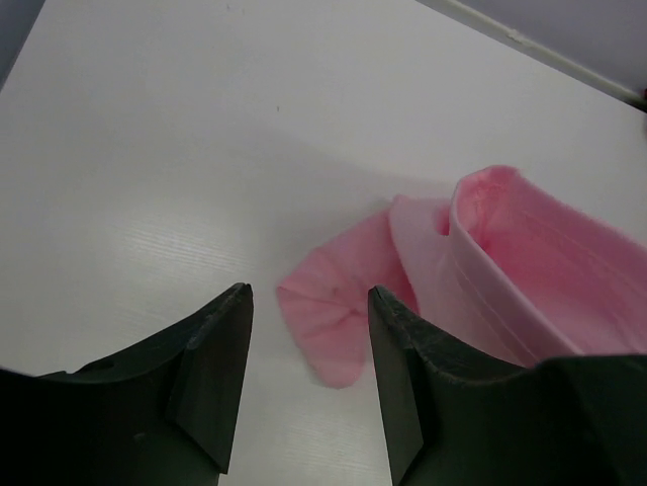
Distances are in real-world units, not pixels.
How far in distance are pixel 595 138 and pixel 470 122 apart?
23.4 cm

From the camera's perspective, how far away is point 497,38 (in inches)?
23.95

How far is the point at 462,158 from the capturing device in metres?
0.553

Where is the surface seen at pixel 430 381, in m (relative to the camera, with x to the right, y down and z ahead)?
(0.016, 0.021, 0.061)

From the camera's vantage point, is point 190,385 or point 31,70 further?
point 31,70

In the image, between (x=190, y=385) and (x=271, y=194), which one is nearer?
(x=190, y=385)

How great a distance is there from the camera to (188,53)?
47.1cm

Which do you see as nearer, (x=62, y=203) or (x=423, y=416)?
(x=423, y=416)

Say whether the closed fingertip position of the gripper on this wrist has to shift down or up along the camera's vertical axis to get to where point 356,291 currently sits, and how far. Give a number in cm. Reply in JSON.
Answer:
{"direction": "down", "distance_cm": 3.5}

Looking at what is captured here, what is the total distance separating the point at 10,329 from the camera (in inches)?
15.01

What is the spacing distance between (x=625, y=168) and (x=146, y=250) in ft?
2.381

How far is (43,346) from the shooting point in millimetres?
387

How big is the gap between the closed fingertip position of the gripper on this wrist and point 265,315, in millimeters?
313

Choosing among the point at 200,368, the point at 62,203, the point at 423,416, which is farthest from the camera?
the point at 62,203

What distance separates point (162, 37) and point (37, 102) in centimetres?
15.5

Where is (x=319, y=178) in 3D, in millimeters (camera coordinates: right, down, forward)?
(-8, -87, 492)

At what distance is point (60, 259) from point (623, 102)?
85.3 cm

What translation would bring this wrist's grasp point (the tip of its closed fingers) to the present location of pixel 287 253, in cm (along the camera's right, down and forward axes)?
(-4.0, -1.1, 31.8)

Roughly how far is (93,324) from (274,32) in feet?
1.335

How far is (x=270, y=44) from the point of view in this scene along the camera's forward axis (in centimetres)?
50.1

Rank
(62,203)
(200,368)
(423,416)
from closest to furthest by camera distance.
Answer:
(423,416) → (200,368) → (62,203)

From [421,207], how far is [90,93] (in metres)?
0.414

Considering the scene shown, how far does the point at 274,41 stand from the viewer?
0.503 meters

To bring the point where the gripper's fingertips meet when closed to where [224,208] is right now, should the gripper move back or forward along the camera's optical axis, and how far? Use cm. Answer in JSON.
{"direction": "forward", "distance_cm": 30.5}

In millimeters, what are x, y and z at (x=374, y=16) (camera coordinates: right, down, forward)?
(67, -324, 549)

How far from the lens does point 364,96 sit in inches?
20.68

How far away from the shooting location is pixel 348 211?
0.495 m
